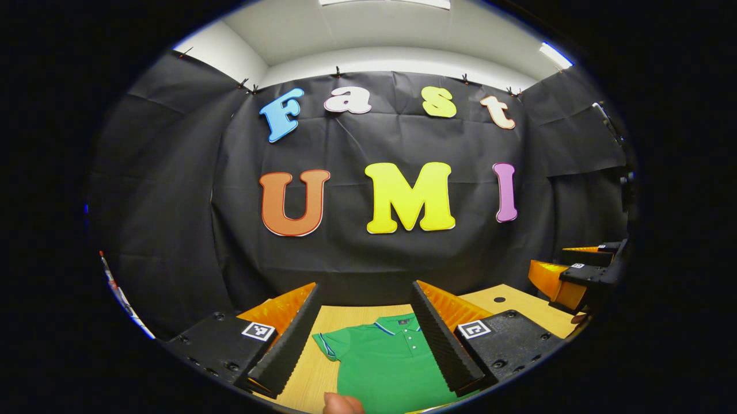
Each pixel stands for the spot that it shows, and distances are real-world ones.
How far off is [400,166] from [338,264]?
0.492m

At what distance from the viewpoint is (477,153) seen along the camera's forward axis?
2.251 feet

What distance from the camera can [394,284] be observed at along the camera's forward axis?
643mm

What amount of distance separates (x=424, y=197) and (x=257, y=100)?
117.4cm

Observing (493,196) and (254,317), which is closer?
(254,317)

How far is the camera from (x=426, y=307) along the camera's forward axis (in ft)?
0.340

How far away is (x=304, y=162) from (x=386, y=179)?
35.8cm

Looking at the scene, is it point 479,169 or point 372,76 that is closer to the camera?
point 479,169

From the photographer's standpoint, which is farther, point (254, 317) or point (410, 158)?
point (410, 158)

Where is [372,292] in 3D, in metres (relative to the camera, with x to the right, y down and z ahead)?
(0.021, 0.357, 0.643)

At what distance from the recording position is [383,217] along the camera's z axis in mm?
672

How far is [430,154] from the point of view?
27.96 inches

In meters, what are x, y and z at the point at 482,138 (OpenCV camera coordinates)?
(0.553, -0.393, 0.692)

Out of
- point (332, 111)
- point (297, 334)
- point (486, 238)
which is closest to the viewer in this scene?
point (297, 334)

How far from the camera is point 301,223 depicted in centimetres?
67.4

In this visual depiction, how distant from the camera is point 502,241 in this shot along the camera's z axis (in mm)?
650

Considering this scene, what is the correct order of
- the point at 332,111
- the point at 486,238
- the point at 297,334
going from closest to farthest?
the point at 297,334 < the point at 486,238 < the point at 332,111

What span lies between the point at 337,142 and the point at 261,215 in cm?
48.1

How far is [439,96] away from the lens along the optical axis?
755 millimetres

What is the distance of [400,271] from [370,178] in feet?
1.368

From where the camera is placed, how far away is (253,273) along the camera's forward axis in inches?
25.04

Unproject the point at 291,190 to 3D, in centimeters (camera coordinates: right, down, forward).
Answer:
(-31.0, -9.6, 70.7)

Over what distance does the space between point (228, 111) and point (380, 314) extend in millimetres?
1368
